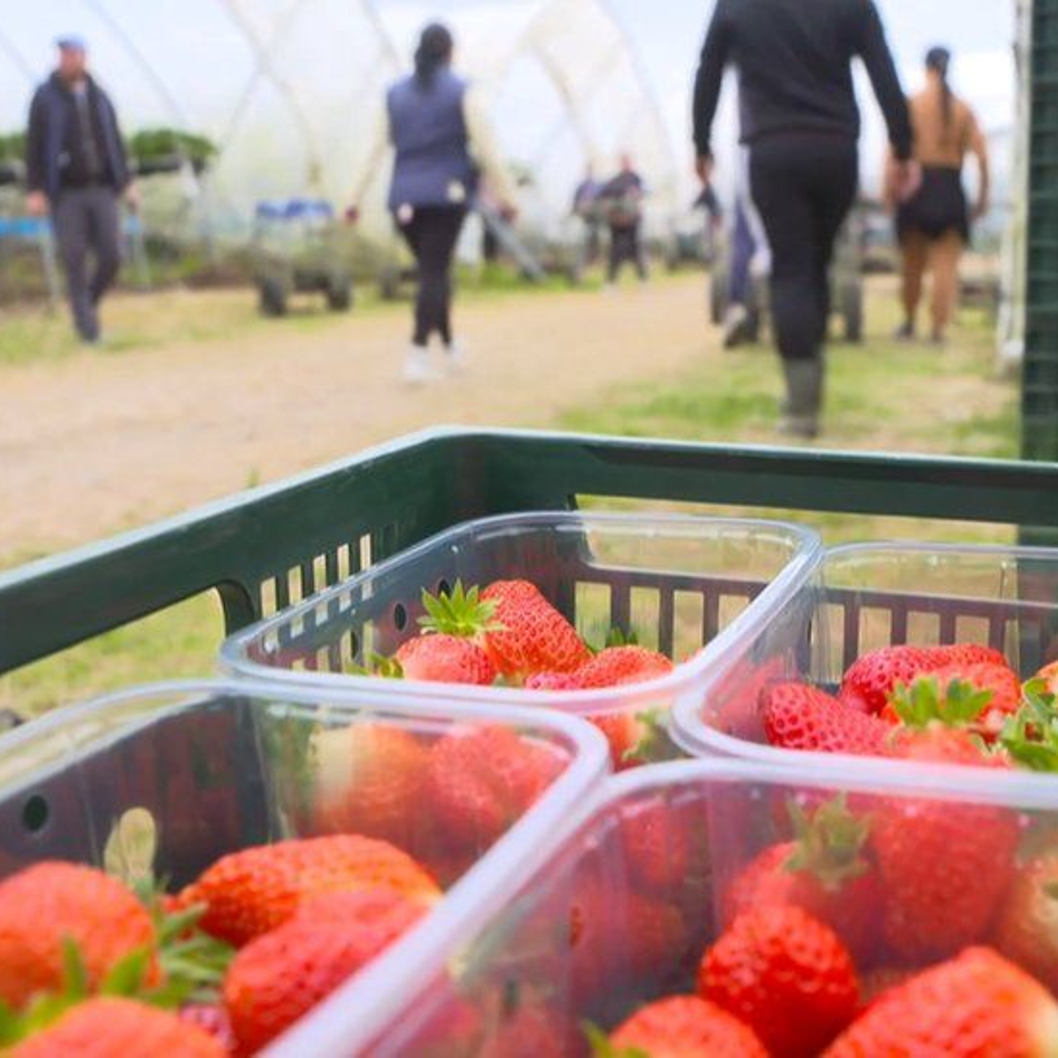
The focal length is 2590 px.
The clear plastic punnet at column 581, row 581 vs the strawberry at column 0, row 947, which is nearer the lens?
the strawberry
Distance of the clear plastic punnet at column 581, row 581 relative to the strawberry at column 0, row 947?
24.5 cm
